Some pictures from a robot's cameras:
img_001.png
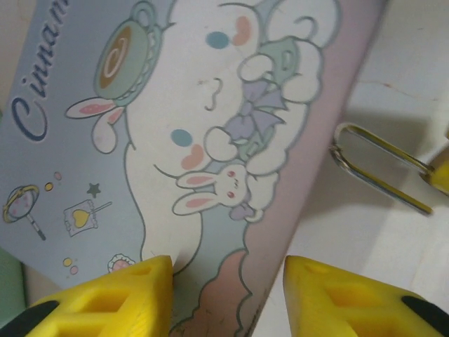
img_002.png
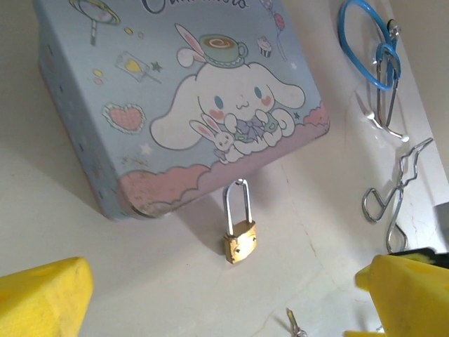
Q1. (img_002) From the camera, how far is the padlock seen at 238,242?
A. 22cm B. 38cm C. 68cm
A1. A.

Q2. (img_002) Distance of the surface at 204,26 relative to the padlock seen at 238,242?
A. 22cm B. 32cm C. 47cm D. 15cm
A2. D.

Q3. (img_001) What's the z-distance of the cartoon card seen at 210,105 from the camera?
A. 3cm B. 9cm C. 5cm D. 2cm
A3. B.

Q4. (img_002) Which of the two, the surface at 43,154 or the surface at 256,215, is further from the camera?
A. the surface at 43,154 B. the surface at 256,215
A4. B.

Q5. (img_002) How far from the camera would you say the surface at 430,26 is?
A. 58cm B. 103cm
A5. A.

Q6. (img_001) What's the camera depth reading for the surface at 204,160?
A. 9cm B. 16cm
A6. A.

